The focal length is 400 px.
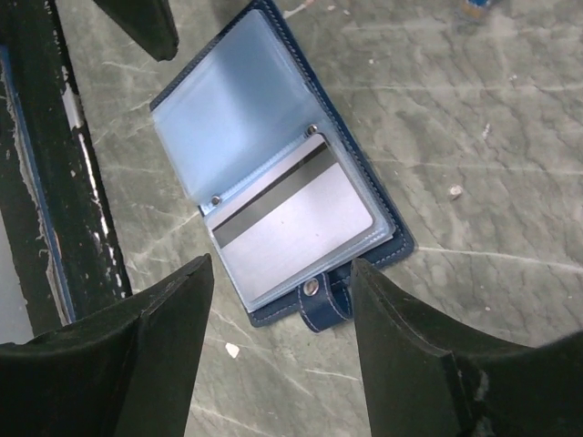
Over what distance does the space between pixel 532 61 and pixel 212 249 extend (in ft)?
0.629

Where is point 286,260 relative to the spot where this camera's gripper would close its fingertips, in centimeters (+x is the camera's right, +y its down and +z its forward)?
(0.2, 0.4, 5.8)

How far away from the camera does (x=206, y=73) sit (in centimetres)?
22.0

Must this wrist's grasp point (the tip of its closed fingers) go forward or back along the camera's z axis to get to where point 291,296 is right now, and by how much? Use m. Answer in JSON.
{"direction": "forward", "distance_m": 0.066}

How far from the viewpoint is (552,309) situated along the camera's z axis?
0.169 metres

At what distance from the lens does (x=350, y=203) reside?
0.624ft

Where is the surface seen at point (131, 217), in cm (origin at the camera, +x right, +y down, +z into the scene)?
(-11.1, -0.1, 27.5)

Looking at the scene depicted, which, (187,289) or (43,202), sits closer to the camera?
(187,289)

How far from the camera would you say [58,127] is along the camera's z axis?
0.300 meters

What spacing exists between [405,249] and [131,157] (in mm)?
191

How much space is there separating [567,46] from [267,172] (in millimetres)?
144

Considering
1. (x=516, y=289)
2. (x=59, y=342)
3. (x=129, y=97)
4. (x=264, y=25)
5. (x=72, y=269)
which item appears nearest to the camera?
(x=59, y=342)

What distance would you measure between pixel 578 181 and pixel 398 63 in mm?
94

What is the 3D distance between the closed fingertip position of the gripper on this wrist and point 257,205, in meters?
0.072

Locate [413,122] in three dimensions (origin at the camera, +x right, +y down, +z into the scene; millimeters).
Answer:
(58, -46, 187)

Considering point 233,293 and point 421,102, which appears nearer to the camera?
point 421,102

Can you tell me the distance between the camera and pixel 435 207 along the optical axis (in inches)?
7.33

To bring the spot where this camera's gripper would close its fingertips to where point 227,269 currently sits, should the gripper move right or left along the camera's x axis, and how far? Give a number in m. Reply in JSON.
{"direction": "left", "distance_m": 0.032}

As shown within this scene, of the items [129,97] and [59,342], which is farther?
[129,97]

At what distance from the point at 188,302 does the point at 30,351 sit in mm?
56

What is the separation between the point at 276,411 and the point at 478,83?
20.8 cm

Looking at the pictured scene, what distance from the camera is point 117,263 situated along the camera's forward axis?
11.28 inches

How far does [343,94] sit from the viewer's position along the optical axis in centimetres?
20.1

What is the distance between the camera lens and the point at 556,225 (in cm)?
16.6

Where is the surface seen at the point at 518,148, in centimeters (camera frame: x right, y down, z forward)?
(9.8, -3.0, 16.9)

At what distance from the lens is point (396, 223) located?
7.54 inches

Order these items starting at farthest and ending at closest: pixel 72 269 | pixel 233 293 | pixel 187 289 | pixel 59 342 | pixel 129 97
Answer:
1. pixel 72 269
2. pixel 129 97
3. pixel 233 293
4. pixel 187 289
5. pixel 59 342
